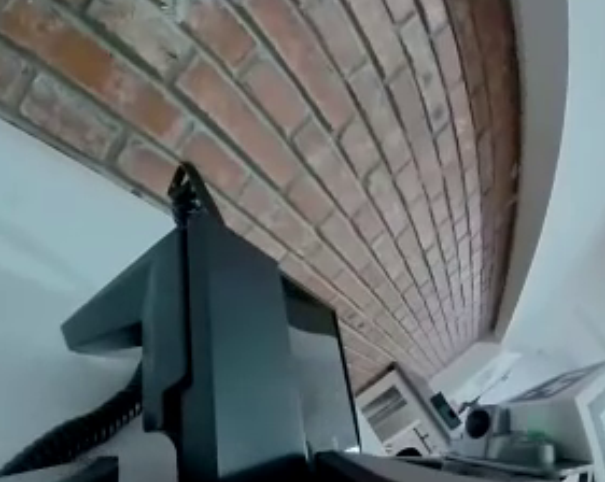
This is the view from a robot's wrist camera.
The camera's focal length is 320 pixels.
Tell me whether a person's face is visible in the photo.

No, there isn't one.

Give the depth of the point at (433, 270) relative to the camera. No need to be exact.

1.08 meters

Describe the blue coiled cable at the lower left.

The coiled cable at the lower left is black, not blue.

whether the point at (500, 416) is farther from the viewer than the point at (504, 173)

Nope

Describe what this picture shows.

A tilted, wide-angle indoor view shows a large dark device with a black coiled cable in front of a reddish brick surface and pale walls, with assorted items cluttered at the lower right.

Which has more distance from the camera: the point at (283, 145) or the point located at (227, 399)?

The point at (283, 145)

